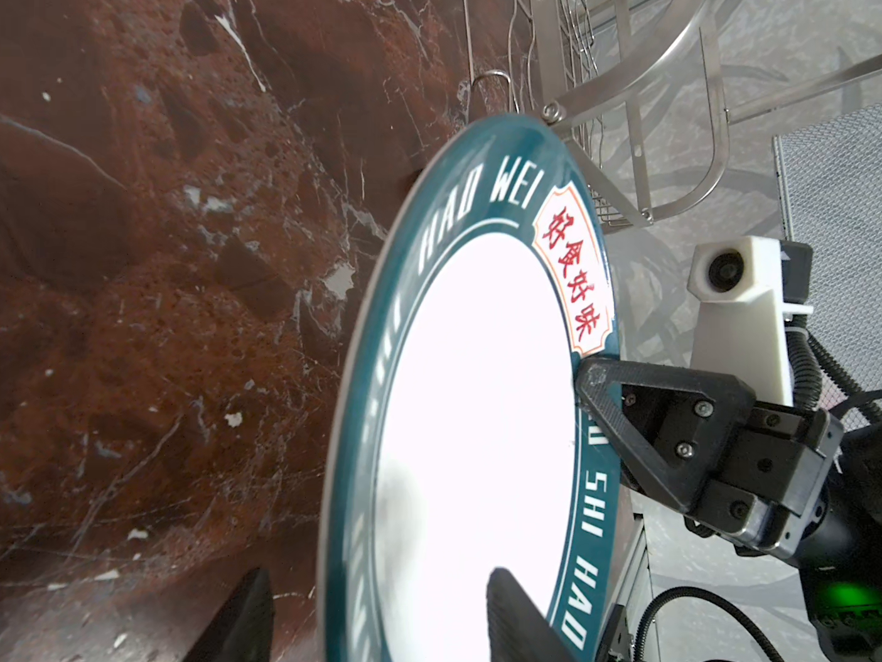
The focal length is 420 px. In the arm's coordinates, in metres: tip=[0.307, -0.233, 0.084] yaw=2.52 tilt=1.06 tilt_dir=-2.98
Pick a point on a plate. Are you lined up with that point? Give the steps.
Plate: pixel (469, 470)
Where the gripper would land, going straight down: (383, 589)
Offset right in the picture ≈ 0.044 m
Offset up in the picture ≈ 0.022 m
Picture right, in the arm's axes = (cos(yaw), sin(yaw)) = (cos(2.52), sin(2.52)) = (-0.813, 0.582)
Picture up, in the arm's axes = (-sin(yaw), cos(yaw)) = (-0.582, -0.813)
Move = offset right * picture right + offset up * picture up = 0.044 * (-0.813, 0.582) + 0.022 * (-0.582, -0.813) = (-0.049, 0.008) m
Target = tip + move = (0.307, -0.233) + (-0.049, 0.008) = (0.258, -0.225) m
Distance to move = sqrt((-0.049)^2 + 0.008^2) = 0.050 m
Lined up (within 0.02 m)? 0.050 >= 0.02, so no
